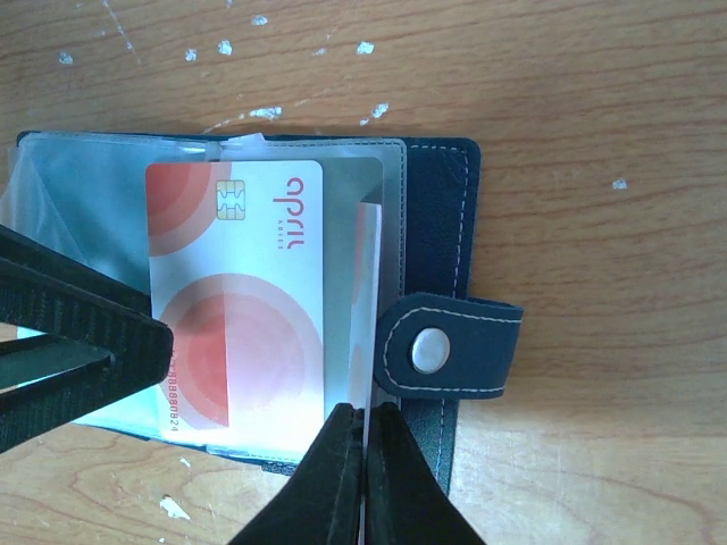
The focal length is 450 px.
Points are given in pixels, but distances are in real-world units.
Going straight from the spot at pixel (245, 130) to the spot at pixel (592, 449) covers 5.2 inches.
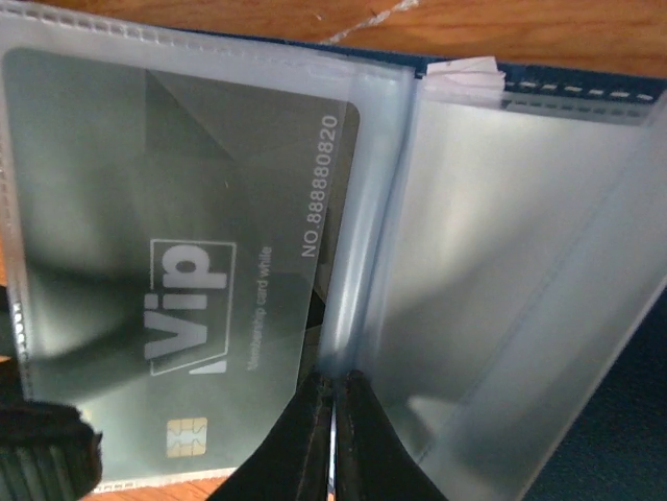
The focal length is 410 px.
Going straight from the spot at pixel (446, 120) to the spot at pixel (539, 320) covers 1.6 inches.
